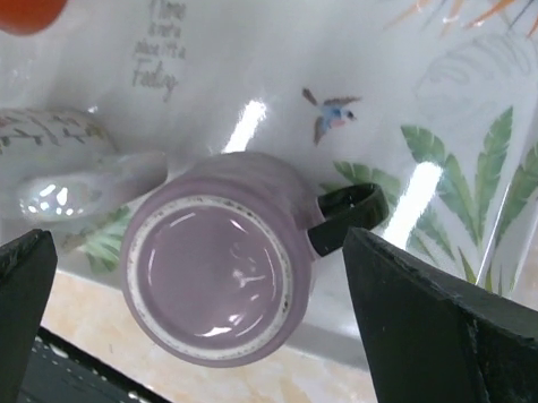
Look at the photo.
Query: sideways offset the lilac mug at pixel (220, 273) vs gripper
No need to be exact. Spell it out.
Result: Eight millimetres to the right.
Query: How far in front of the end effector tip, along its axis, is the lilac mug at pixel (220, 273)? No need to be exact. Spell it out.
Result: Seventeen millimetres.
